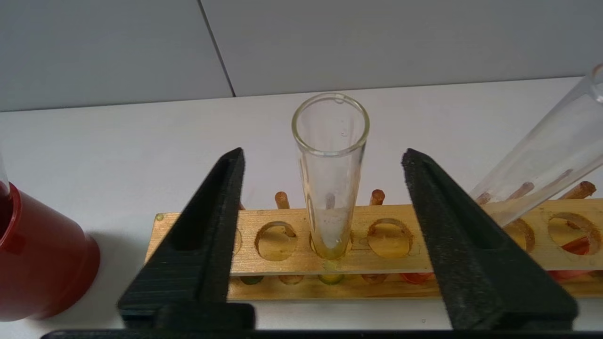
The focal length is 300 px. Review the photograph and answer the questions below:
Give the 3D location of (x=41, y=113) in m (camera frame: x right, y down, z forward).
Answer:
(-0.326, -0.068, 0.381)

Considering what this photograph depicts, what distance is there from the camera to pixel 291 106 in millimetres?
346

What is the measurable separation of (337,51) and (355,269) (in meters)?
0.228

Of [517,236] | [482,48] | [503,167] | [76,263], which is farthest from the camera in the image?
[482,48]

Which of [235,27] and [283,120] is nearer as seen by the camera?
[235,27]

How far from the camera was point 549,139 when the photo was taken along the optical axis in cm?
8.8

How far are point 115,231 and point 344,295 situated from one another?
0.215 meters

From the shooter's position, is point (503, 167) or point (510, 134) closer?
point (503, 167)

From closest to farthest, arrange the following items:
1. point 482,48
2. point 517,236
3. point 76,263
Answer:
point 517,236
point 76,263
point 482,48

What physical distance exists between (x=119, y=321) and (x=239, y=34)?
0.268m

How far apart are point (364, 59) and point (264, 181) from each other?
0.540 feet

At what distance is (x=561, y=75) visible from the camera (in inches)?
13.32

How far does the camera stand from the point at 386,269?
15.9cm

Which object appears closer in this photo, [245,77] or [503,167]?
[503,167]

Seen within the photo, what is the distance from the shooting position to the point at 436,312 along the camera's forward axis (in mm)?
221

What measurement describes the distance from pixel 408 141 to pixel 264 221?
19.5cm

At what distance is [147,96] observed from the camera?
35.9 cm

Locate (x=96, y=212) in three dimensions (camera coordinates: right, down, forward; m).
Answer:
(-0.197, 0.044, 0.293)

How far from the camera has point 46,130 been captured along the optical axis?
36.3cm

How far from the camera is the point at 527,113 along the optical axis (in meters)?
0.315

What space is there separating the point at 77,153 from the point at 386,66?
356mm

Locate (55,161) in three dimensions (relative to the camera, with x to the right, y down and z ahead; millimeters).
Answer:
(-271, -6, 335)

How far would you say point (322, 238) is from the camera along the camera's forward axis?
135mm
